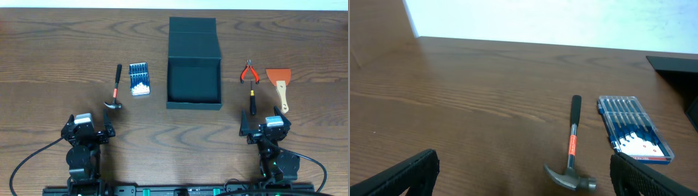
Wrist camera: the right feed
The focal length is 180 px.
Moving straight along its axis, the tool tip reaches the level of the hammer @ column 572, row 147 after 12.2 cm.
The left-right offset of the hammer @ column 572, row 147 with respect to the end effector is 6.7 cm right.
